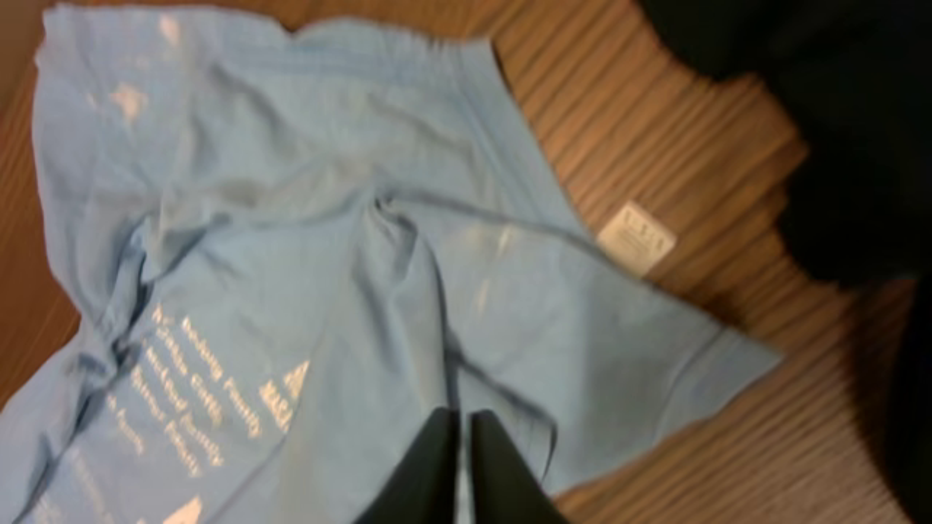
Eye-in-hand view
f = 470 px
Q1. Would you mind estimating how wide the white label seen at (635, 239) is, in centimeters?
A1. Approximately 2.6 cm.

